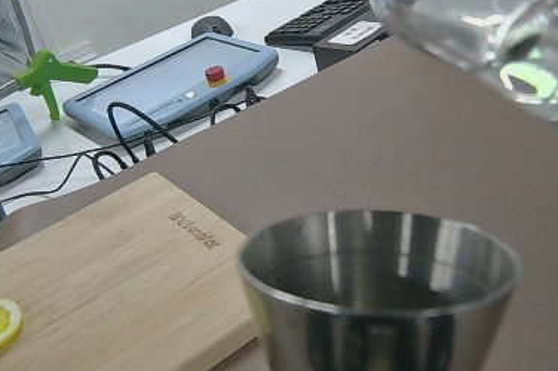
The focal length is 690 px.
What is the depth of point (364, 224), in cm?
14.0
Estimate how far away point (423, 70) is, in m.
0.753
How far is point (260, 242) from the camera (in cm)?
12.7
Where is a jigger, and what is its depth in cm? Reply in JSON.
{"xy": [355, 272], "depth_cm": 13.8}
